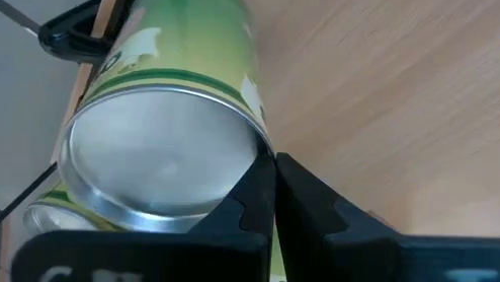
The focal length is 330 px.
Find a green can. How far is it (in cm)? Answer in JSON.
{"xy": [165, 141], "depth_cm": 11.4}
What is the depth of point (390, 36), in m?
0.161
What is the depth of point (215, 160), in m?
0.117
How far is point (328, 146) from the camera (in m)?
0.215
